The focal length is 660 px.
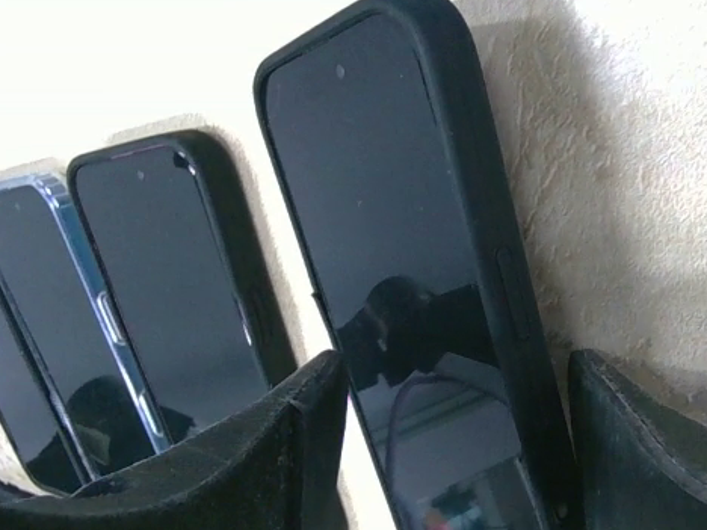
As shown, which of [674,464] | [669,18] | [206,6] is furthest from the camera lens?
[206,6]

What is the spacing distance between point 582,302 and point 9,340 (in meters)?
0.28

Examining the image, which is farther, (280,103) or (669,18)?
(280,103)

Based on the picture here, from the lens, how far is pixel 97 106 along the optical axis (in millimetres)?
234

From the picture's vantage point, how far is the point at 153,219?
215 millimetres

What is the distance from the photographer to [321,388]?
0.12m

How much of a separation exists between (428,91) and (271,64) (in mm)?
51

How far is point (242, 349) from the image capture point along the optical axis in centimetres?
20.9

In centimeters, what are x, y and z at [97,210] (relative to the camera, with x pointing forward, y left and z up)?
(23.4, 8.3, 1.8)

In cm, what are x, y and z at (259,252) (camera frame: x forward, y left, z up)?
(20.2, 2.7, 0.3)

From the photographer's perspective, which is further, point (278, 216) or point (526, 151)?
point (278, 216)

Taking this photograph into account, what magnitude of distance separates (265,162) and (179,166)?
26 mm

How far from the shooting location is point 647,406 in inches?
3.93

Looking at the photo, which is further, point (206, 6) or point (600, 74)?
point (206, 6)

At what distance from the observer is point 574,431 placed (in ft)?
0.44

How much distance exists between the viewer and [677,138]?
0.11 metres

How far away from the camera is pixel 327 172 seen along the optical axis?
154 mm

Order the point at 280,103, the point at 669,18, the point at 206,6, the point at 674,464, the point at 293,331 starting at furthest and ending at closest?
1. the point at 293,331
2. the point at 206,6
3. the point at 280,103
4. the point at 669,18
5. the point at 674,464

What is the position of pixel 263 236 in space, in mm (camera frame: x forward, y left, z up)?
(200, 25, 8)

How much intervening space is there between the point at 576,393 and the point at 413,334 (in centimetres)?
3.9

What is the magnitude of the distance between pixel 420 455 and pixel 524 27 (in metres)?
0.10

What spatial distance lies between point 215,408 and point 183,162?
8.6cm

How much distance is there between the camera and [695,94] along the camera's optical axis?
0.360 feet
